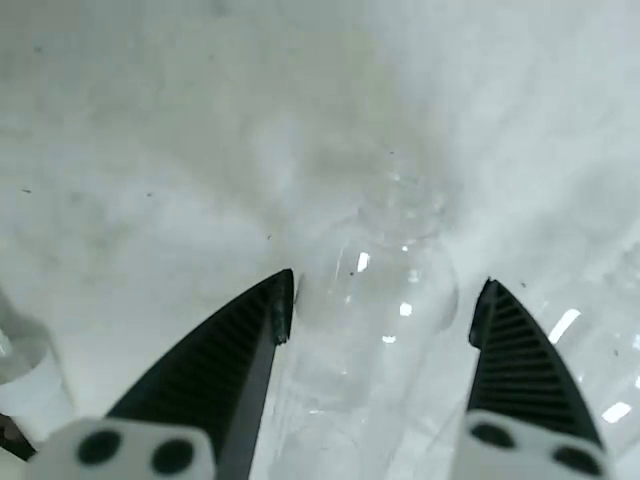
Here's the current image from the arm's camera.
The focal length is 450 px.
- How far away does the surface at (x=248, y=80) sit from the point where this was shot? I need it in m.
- 0.121 meters from the camera.
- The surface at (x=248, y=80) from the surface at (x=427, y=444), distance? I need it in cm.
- Around 14.7 centimeters.
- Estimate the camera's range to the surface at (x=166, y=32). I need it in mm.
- I'd say 118 millimeters.
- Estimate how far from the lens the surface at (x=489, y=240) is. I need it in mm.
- Estimated at 139 millimeters.
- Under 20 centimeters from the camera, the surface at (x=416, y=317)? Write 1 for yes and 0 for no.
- 1
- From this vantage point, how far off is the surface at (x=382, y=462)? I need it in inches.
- 7.2 inches.
